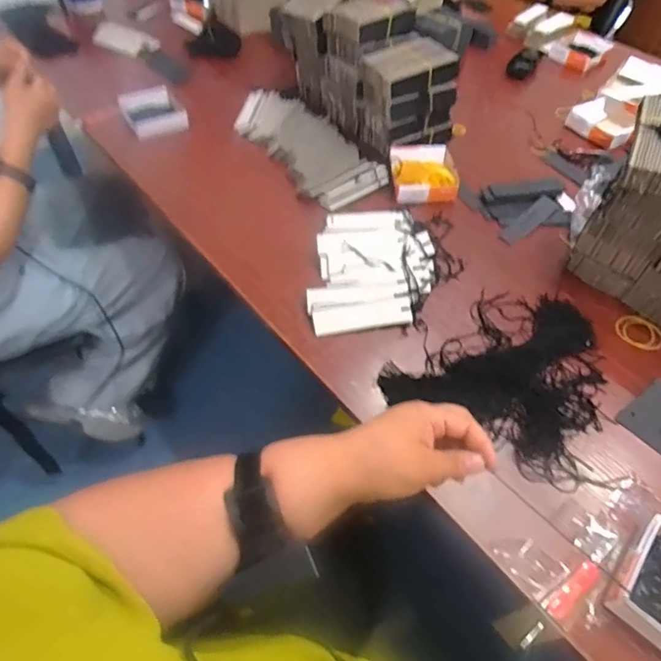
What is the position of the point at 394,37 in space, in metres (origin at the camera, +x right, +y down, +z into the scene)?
(0.113, -0.517, 0.861)

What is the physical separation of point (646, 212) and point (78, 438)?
1.15 metres

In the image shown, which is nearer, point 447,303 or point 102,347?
point 447,303

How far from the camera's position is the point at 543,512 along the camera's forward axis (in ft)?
1.61

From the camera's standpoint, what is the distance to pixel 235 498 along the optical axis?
1.175 feet

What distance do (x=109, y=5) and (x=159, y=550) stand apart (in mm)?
1338

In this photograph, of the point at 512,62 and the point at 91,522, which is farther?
the point at 512,62

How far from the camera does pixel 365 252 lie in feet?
2.25

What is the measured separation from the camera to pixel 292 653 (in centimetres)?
35.3

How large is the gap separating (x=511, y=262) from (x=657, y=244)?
180 mm

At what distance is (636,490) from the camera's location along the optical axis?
507 mm

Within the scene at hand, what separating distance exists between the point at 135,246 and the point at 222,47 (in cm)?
51.2

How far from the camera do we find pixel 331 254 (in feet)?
2.25

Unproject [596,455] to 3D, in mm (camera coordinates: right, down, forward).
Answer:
(289, 135, 530)

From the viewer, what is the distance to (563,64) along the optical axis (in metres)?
1.14

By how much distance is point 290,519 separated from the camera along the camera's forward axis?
353 mm

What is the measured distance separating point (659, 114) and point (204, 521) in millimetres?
646

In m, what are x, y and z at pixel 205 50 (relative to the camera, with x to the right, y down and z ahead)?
(-0.281, -0.631, 1.101)

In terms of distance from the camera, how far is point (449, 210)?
0.78m

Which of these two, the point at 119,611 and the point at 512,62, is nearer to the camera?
the point at 119,611

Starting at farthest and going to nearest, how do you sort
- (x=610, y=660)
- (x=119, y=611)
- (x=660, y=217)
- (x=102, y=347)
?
(x=102, y=347), (x=660, y=217), (x=610, y=660), (x=119, y=611)

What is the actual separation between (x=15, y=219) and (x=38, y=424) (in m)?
0.45

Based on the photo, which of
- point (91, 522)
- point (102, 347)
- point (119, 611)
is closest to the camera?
point (119, 611)
